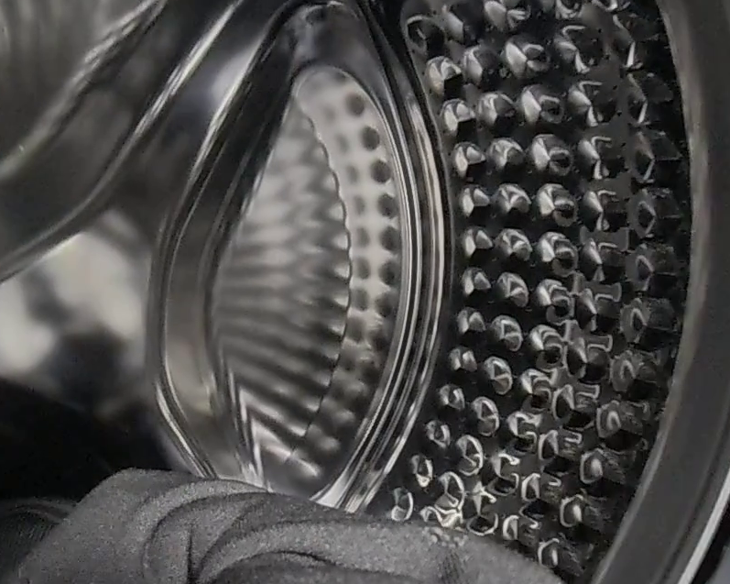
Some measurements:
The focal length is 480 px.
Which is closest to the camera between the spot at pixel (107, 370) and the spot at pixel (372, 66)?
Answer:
spot at pixel (107, 370)
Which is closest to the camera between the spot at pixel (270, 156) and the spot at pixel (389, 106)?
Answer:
spot at pixel (270, 156)
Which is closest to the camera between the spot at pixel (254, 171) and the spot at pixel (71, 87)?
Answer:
spot at pixel (71, 87)
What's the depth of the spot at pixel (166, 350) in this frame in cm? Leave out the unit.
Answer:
21.5
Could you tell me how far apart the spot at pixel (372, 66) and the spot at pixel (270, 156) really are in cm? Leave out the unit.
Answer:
9.9
